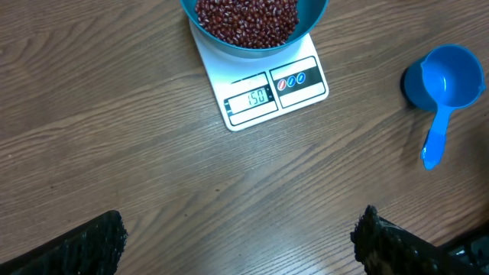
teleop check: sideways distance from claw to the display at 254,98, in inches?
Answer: 0.5 inches right, roughly.
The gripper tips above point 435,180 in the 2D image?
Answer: No.
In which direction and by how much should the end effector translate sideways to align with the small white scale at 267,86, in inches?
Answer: From here, 1.2 inches right.
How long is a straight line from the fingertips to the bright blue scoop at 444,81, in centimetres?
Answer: roughly 42.8 centimetres
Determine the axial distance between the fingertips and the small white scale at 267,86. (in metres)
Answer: Approx. 0.263 metres.
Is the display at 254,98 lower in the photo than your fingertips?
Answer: No.
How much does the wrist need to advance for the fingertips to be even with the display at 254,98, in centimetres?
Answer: Still 25.5 centimetres.
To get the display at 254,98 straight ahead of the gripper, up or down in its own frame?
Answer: You'd move down.
